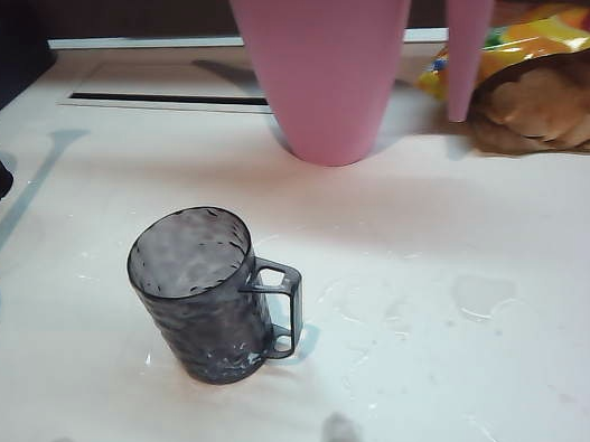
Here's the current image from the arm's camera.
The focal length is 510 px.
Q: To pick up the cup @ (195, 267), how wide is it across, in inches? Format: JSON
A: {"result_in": 3.0}
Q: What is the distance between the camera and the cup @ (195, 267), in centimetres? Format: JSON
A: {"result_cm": 33.6}
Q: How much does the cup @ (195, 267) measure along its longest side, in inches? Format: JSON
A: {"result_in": 4.5}
